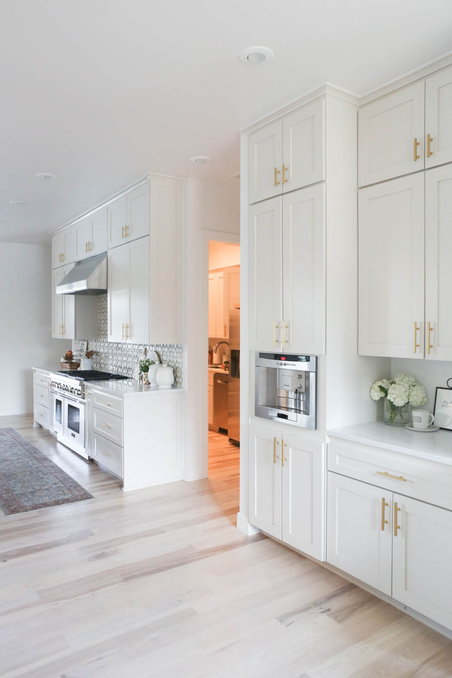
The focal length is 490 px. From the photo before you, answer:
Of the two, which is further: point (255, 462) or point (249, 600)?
point (255, 462)

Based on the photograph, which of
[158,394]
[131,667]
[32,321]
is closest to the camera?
[131,667]

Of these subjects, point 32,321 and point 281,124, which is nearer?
point 281,124

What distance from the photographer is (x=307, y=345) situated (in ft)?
9.21

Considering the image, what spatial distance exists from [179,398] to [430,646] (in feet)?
9.13

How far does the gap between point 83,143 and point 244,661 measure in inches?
131

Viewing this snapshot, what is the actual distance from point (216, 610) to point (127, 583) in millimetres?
552

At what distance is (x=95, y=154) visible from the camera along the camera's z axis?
3740 mm

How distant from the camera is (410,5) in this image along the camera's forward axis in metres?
2.02

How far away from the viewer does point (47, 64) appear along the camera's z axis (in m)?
2.47

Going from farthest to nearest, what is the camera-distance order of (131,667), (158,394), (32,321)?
(32,321) → (158,394) → (131,667)

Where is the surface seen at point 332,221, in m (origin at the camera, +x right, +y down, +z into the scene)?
(0.60, -0.66, 2.73)

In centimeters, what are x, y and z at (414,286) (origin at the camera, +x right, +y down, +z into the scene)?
(99, -28, 255)

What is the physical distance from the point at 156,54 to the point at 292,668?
285cm

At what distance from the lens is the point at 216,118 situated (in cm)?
310

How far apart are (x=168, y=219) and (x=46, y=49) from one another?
6.97ft

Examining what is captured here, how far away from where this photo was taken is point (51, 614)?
2398mm

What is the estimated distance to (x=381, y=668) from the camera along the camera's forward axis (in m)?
2.02

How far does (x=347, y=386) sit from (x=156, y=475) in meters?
2.22

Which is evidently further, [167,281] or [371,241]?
[167,281]

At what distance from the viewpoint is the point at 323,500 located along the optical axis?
2.72m

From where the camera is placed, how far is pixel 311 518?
9.18 feet

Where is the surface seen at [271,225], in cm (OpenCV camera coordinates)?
(29, -71, 305)
